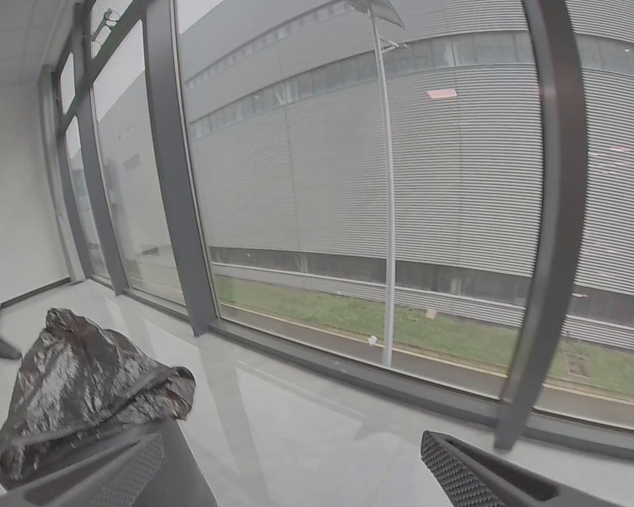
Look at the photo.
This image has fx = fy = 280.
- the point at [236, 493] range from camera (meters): 0.536
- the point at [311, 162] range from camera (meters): 0.939
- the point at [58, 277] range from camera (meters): 2.682
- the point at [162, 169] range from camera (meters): 1.198
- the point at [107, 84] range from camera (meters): 1.618
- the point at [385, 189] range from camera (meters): 0.827
